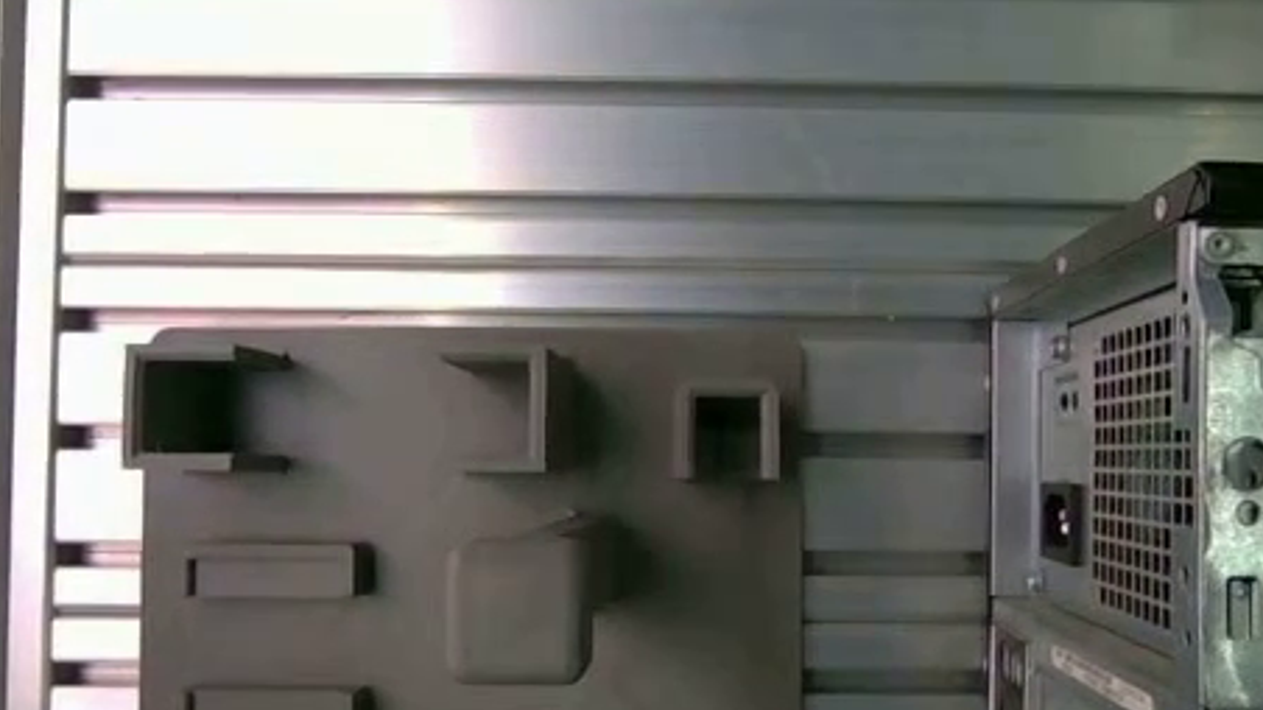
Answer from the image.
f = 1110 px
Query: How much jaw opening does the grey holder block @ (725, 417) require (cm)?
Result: approx. 3.2 centimetres
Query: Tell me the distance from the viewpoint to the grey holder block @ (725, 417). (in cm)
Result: approx. 35.6 centimetres
